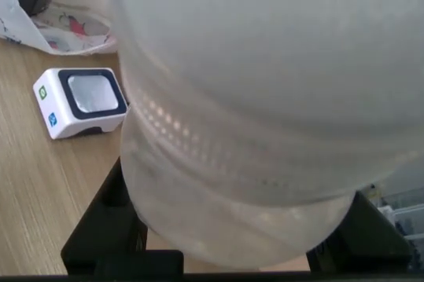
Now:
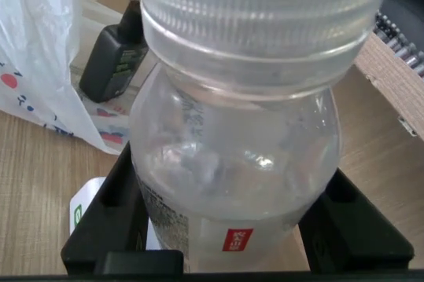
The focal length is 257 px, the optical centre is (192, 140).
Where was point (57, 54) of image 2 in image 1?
out of view
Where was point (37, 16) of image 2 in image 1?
out of view
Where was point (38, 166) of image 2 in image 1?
[2, 65]
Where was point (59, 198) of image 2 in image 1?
[22, 87]
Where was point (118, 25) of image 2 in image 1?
out of view
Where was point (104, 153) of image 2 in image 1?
[44, 56]
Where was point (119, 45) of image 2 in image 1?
out of view
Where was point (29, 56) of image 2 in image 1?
out of view
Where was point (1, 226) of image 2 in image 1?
out of view
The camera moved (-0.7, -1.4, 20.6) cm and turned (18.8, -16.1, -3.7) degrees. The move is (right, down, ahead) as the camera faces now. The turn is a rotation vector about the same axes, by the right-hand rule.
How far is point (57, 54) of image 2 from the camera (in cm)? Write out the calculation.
In image 1: out of view, so can't triangulate
Estimated depth ≈ 22.6 cm
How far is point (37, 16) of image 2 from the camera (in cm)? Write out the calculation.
In image 1: out of view, so can't triangulate
Estimated depth ≈ 22.5 cm
